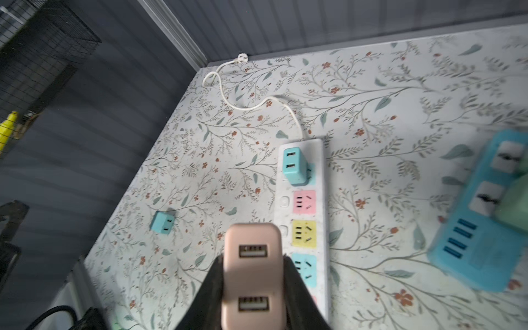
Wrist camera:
What's the grasp width for the loose teal plug at (162, 222), in centimeters? Just the number. -> 4.6
Find the distance between the pink plug at (253, 266) and the camera. Report lengths in centimeters. Just the number. -> 7.7
Say how far the loose teal plug at (162, 222) is from the pink plug at (253, 266). Report lengths in centimeters. Just the number. -> 40.6
Estimate the camera's range to the loose teal plug at (162, 222). Report lengths in centimeters. Just the number. -> 41.7
